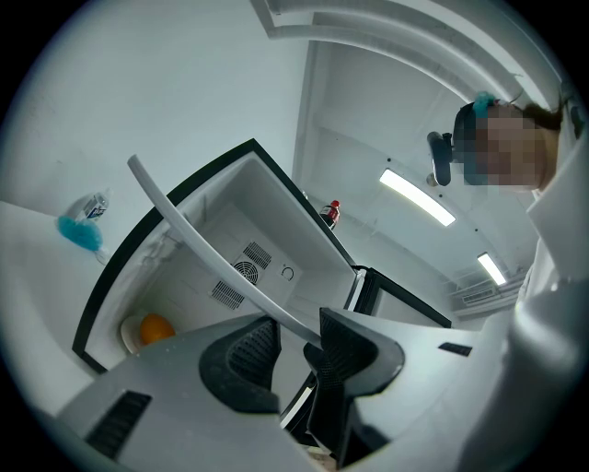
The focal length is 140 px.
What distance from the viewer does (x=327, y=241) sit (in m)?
0.293

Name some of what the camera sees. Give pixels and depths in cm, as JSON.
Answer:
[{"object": "shelf", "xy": [208, 252], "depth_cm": 7.5}]

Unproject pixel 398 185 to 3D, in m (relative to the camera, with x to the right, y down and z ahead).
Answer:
(1.219, -0.619, 1.395)

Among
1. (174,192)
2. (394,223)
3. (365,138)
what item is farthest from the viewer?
(394,223)

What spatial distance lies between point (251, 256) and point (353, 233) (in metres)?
2.775

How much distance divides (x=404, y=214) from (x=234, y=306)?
289.8 centimetres

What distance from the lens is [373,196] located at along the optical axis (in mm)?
2297

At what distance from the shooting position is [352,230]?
282.9cm

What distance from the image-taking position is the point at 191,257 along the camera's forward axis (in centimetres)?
27.3

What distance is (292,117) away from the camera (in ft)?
3.758

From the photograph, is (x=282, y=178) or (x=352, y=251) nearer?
(x=282, y=178)

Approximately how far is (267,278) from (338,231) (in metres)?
2.595

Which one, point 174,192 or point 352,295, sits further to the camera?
point 352,295

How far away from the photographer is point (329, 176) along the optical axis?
2479mm

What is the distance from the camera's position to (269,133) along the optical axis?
985 mm

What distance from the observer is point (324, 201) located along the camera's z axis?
300.2cm

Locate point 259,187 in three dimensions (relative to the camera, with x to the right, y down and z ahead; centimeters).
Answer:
(-7.3, -9.7, 25.6)

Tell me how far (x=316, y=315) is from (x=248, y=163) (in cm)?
37.4
